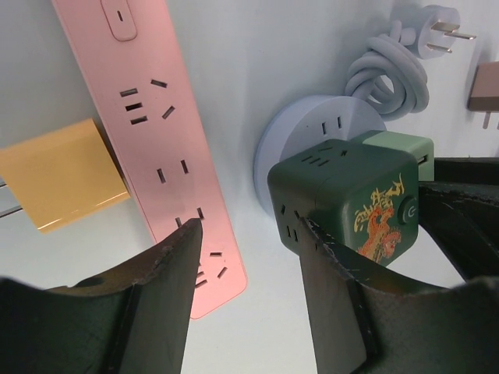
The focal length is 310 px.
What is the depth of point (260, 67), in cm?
19.5
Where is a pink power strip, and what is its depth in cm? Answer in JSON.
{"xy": [123, 42], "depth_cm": 13.4}
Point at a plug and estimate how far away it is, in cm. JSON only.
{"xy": [435, 23], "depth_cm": 22.3}
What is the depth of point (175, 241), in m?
0.110
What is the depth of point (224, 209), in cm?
18.0
